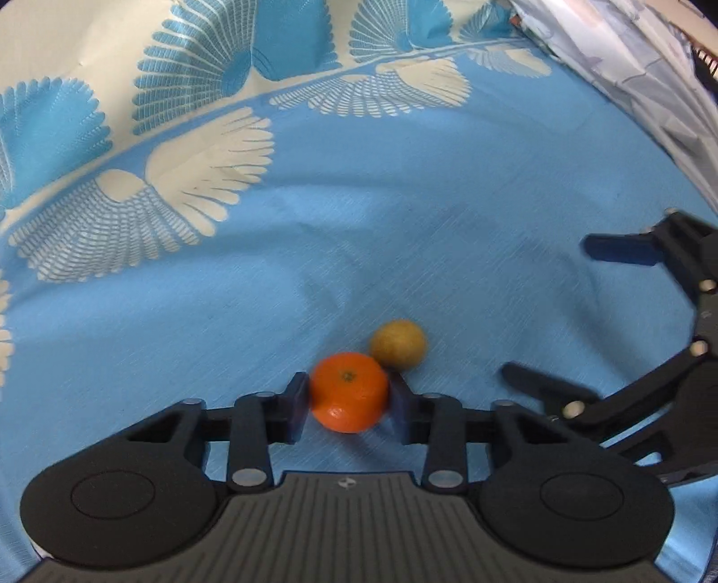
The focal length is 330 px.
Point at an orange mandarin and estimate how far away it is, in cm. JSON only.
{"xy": [349, 391], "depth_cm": 12.7}
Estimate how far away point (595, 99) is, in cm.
36.2
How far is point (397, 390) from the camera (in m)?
0.12
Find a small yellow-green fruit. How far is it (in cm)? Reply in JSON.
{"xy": [397, 344], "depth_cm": 15.3}
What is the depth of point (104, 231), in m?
0.21
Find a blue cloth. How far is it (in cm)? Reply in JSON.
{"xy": [404, 224], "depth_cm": 20.8}
